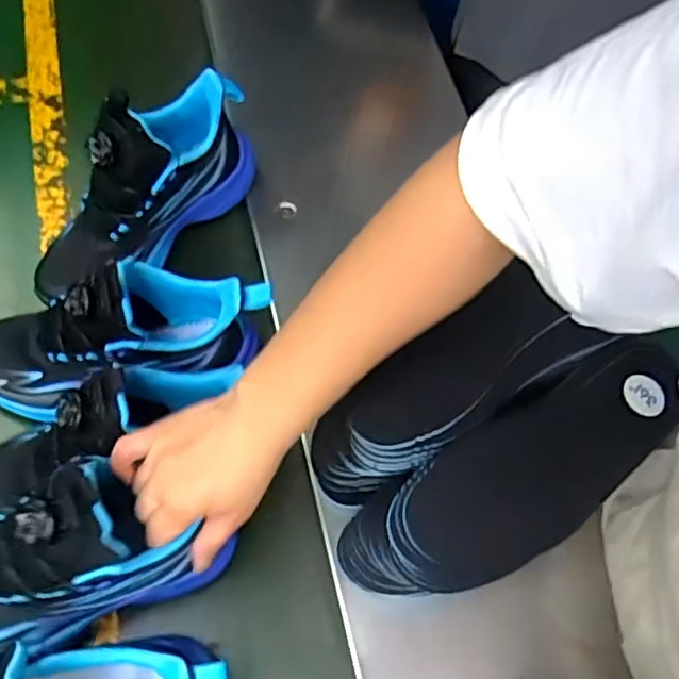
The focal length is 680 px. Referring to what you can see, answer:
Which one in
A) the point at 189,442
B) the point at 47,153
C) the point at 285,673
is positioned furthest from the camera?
the point at 47,153

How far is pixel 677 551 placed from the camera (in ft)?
0.885

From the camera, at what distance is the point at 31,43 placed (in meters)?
0.790

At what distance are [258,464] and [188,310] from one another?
213mm

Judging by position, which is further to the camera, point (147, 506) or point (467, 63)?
point (467, 63)

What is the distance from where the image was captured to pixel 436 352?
17.39 inches

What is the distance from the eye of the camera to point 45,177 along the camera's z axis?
670 millimetres

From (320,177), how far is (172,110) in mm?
169

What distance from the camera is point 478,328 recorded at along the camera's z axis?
0.432 meters

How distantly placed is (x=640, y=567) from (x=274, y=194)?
0.440 meters

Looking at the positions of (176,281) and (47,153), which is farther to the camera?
(47,153)

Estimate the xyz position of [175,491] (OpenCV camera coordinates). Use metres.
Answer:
(-0.095, 0.088, 0.381)

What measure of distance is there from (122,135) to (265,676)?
0.417 metres

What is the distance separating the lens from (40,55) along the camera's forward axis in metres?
0.757

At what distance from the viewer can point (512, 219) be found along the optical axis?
1.019ft

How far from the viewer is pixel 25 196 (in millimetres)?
666

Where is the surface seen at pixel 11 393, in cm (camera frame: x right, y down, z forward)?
(-25.9, 4.3, 52.1)

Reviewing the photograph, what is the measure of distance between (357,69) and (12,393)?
4.138 ft

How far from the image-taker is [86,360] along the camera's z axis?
0.496 meters

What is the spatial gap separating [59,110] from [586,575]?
67.0 cm

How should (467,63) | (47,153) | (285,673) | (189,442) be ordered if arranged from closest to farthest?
(189,442) < (285,673) < (47,153) < (467,63)

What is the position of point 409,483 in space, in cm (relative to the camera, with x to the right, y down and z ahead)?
(3.9, 8.5, 39.5)

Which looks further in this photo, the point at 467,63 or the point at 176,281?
the point at 467,63
